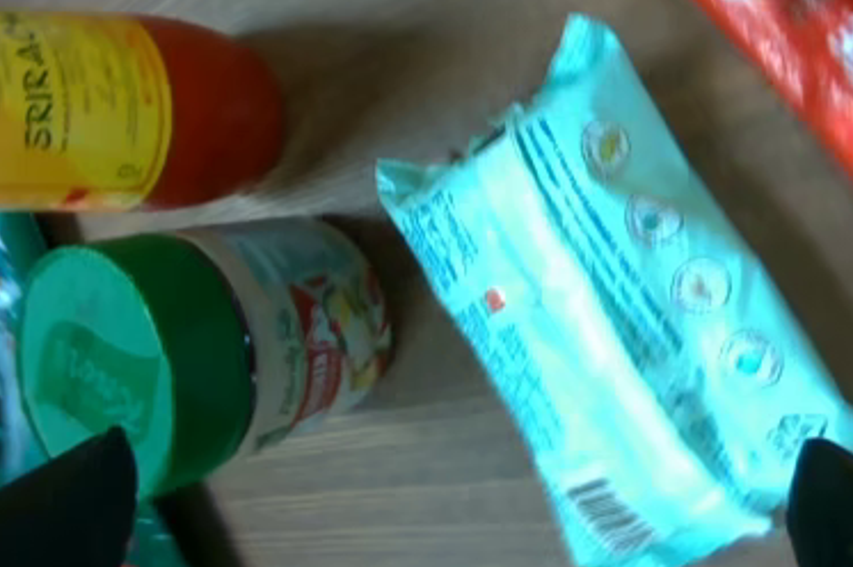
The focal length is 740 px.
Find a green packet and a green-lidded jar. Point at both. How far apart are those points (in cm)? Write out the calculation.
Green packet: at (598, 280), depth ≈ 16.0 cm
Green-lidded jar: at (206, 337), depth ≈ 17.1 cm
Gap in the image plane ≈ 8.9 cm
Depth gap = 17.1 − 16.0 = 1.1 cm
Straight-line distance = √(gap in the image plane² + depth gap²) = √(8.9² + 1.1²) = 9.0 cm
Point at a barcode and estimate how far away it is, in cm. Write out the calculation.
Position in the image: (614, 522)
Edges: (579, 485), (637, 547)
Apparent span = √((637 − 579)² + (547 − 485)²) = 85 px
Real span ≈ 2.0 cm
Depth = focal length × real span ÷ apparent span = 740 × 2.0 ÷ 85 = 17.4 cm
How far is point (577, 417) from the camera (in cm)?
16.5
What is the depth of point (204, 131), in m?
0.22
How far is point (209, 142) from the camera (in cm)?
22.1
